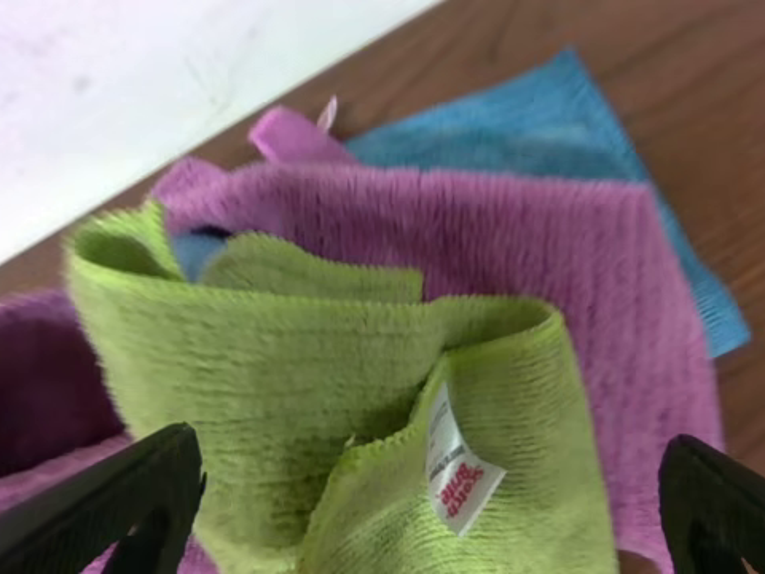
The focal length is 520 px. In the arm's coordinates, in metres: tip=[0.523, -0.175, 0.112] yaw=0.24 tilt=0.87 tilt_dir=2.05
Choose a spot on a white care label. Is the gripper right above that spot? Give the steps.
White care label: at (466, 479)
Spot straight below the gripper: (478, 486)
Gap right in the image ≈ -0.004 m
Gap up in the image ≈ 0.002 m
Image right, in the arm's axes = (cos(yaw), sin(yaw)) = (cos(0.24), sin(0.24)) = (0.971, 0.238)
Image up, in the arm's axes = (-sin(yaw), cos(yaw)) = (-0.238, 0.971)
Move = gap right × image right + gap up × image up = -0.004 × (0.971, 0.238) + 0.002 × (-0.238, 0.971) = (-0.004, 0.001) m
New position = tip + move = (0.523, -0.175) + (-0.004, 0.001) = (0.519, -0.174) m
Length of the move = √((-0.004)² + 0.001²) = 0.004 m
Lined up (within 0.02 m)? 0.004 < 0.02, so yes
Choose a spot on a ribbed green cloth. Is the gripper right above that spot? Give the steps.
Ribbed green cloth: at (292, 353)
Spot straight below the gripper: (478, 486)
Gap right in the image ≈ -0.034 m
Gap up in the image ≈ 0.028 m
Image right, in the arm's axes = (cos(yaw), sin(yaw)) = (cos(0.24), sin(0.24)) = (0.971, 0.238)
Image up, in the arm's axes = (-sin(yaw), cos(yaw)) = (-0.238, 0.971)
Move = gap right × image right + gap up × image up = -0.034 × (0.971, 0.238) + 0.028 × (-0.238, 0.971) = (-0.040, 0.019) m
New position = tip + move = (0.523, -0.175) + (-0.040, 0.019) = (0.483, -0.156) m
Length of the move = √((-0.040)² + 0.019²) = 0.044 m
Lined up (within 0.02 m)? 0.044 ≥ 0.02, so no
